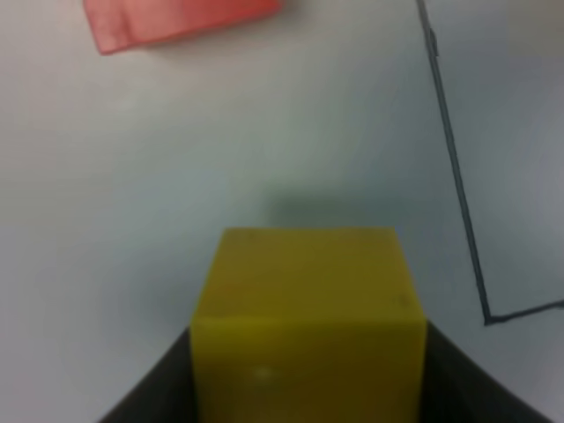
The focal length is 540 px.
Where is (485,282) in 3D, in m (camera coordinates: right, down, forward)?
(0.069, 0.024, 0.186)

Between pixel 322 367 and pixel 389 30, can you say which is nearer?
pixel 322 367

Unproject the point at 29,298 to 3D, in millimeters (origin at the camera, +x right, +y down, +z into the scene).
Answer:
(-80, 27, 171)

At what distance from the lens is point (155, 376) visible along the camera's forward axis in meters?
0.10

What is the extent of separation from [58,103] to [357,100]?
0.09 m

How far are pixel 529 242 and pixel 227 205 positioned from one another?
0.10 m

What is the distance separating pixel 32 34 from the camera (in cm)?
15.1

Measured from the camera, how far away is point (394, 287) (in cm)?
11.1

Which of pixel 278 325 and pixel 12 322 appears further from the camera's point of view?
pixel 12 322

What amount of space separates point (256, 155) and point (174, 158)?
0.081ft

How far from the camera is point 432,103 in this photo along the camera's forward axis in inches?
6.54

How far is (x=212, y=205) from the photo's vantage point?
16.8cm

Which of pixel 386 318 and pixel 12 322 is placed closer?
pixel 386 318

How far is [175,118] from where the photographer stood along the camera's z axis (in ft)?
0.53

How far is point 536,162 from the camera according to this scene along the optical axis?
17.5cm

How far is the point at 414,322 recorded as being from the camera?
101 millimetres

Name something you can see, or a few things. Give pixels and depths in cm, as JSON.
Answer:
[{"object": "loose yellow cube", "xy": [308, 318], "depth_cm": 10.2}]

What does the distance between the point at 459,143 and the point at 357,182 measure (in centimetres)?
3.4
